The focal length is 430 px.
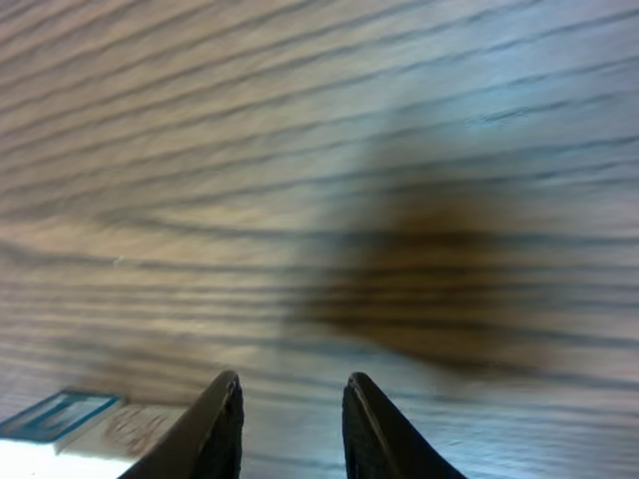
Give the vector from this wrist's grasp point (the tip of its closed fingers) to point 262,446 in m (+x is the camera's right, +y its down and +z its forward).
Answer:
(-0.010, 0.026, 0.031)

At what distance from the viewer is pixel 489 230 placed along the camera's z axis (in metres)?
0.104

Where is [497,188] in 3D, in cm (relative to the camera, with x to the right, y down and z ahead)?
(4.1, -1.2, 10.3)

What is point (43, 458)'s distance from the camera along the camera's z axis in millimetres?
109

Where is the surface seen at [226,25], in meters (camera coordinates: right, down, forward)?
(-0.025, -0.058, 0.115)

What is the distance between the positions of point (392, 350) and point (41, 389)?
12.4 cm

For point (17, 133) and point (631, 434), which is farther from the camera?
point (17, 133)

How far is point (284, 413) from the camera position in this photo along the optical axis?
0.123 meters

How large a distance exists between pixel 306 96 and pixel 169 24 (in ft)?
0.153

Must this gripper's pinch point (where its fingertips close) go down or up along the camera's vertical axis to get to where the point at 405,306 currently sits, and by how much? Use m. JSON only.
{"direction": "up", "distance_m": 0.017}

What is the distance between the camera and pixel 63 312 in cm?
14.0

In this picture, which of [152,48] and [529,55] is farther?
[152,48]

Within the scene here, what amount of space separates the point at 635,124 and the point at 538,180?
2.1cm

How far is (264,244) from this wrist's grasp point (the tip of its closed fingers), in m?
0.042

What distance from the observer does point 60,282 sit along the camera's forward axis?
0.457ft

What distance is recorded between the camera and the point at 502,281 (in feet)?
0.344

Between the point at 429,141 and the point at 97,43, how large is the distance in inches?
4.03

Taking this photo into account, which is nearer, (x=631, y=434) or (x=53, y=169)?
(x=631, y=434)

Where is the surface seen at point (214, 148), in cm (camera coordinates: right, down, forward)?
(-2.9, -2.6, 12.0)

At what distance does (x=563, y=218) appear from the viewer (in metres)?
0.100

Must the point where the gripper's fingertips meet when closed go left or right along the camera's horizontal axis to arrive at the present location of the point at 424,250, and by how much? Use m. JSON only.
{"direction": "right", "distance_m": 0.032}

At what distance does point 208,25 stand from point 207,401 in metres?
0.097

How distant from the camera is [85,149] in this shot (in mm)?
131

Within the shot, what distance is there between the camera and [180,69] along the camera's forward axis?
12.0 cm

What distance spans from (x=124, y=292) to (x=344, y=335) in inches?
2.79
